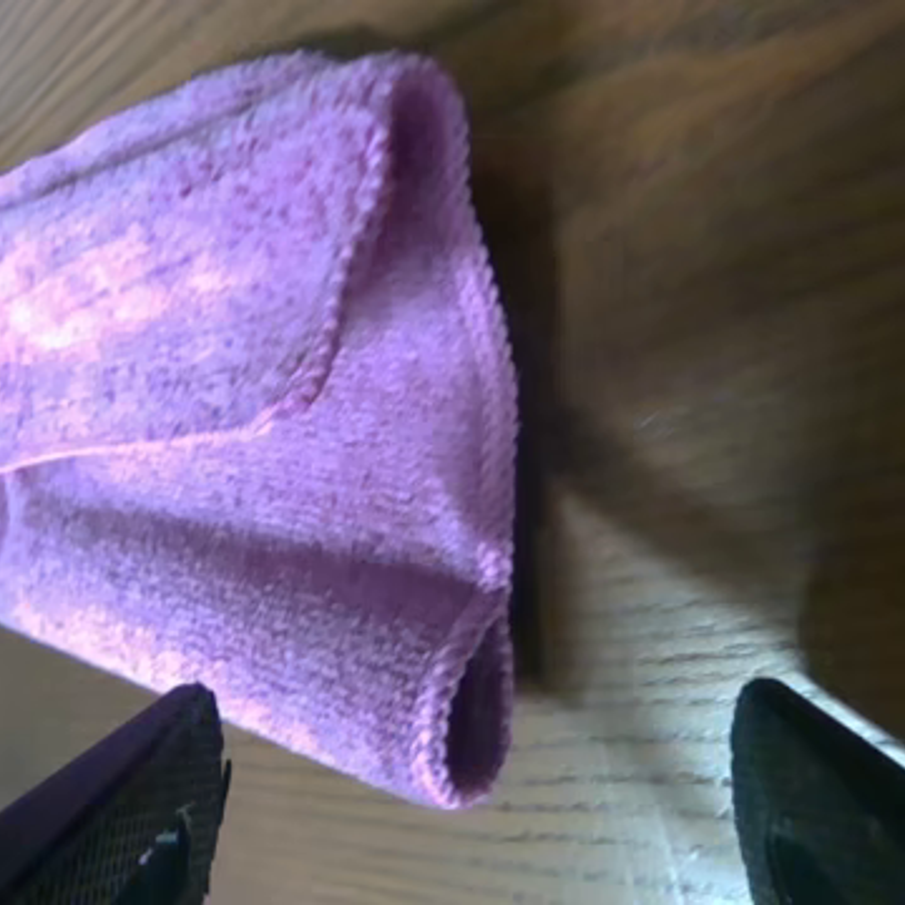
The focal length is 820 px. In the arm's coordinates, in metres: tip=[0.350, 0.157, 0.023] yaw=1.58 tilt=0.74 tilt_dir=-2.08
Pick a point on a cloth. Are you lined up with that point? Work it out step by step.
Cloth: pixel (174, 328)
Going straight down, the gripper lands at: (612, 665)
Gap right in the picture ≈ -0.087 m
Gap up in the picture ≈ 0.052 m
Picture right, in the arm's axes = (cos(yaw), sin(yaw)) = (cos(1.58), sin(1.58)) = (-0.009, 1.000)
Picture up, in the arm's axes = (-sin(yaw), cos(yaw)) = (-1.000, -0.009)
Move = gap right · picture right + gap up · picture up = -0.087 · (-0.009, 1.000) + 0.052 · (-1.000, -0.009) = (-0.051, -0.087) m
Goal = tip + move = (0.350, 0.157) + (-0.051, -0.087) = (0.299, 0.070) m
Length of the move = √((-0.051)² + (-0.087)²) = 0.101 m
Lined up (within 0.02 m)? 0.101 ≥ 0.02, so no
